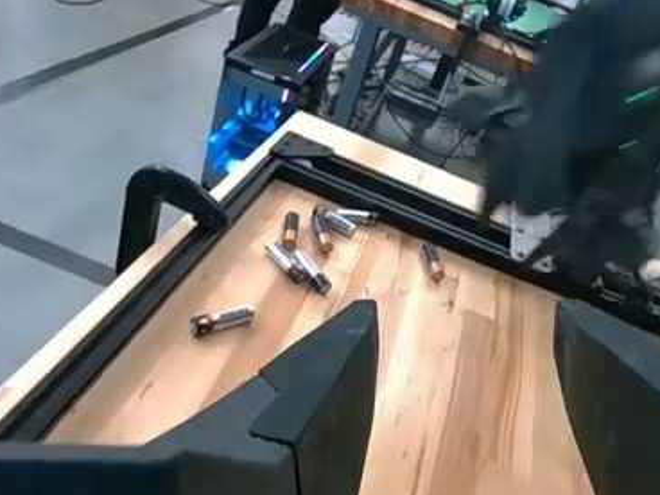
camera distance: the spot at pixel <642, 6> less than the spot at pixel <24, 90>? Return a boolean.
true
The spot at pixel <174, 327> or the spot at pixel <644, 255>: which one is nearer the camera?
the spot at pixel <644, 255>
Estimate how far from the lens the spot at pixel <420, 56> is. A rough figure will do.
around 3.08 metres
